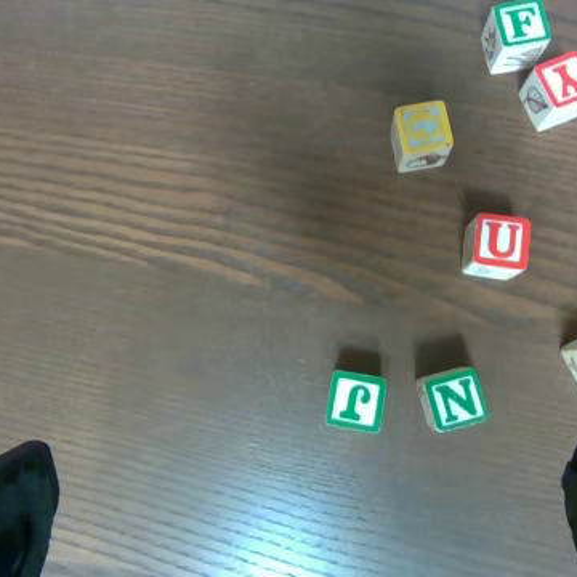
In this photo, which edge of the block located at [516, 29] faces toward the yellow-faced cube located at [420, 127]: left or right? Answer: left
Turn the image a quarter turn counterclockwise. Which of the yellow-faced cube located at [420, 127] or the block located at [516, 29] would then be further left? Answer: the block
Taking x as the pixel column, increasing rightward, which object would argmin over x return: the block located at [516, 29] or the yellow-faced cube located at [420, 127]? Answer: the yellow-faced cube
